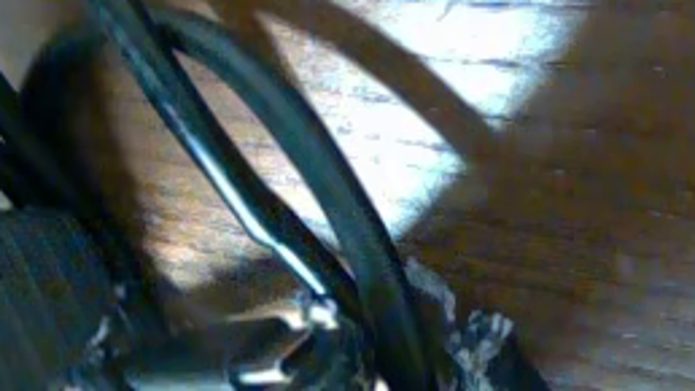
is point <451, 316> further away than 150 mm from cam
No
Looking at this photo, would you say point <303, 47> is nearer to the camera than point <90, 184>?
Yes
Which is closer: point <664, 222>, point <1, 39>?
Point <664, 222>
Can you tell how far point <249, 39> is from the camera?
96 mm
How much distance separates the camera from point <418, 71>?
87 mm
